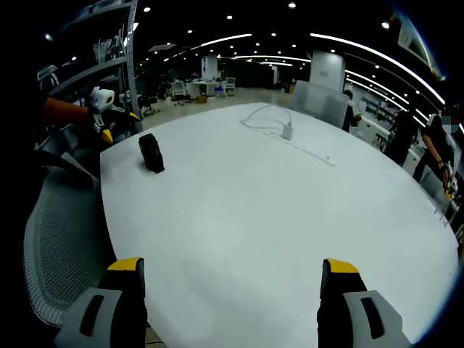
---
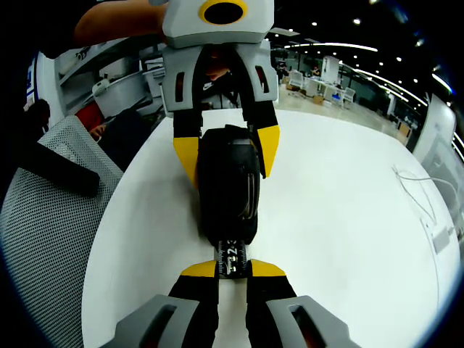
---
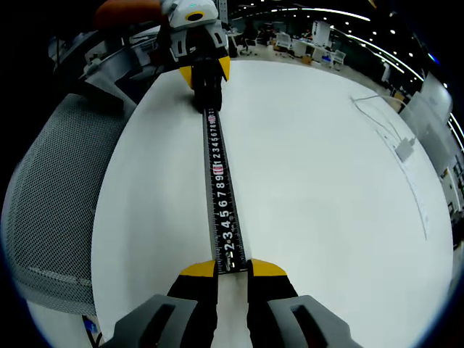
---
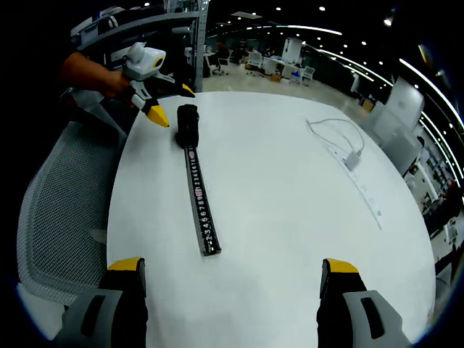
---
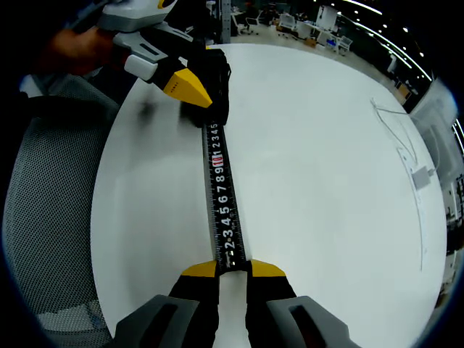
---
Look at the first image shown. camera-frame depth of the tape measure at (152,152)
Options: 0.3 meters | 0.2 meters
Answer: 0.3 meters
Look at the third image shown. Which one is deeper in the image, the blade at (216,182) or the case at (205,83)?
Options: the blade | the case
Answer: the case
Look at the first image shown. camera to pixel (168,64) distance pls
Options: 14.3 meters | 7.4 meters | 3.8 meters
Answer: 3.8 meters
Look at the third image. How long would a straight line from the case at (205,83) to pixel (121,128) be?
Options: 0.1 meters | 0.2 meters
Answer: 0.2 meters
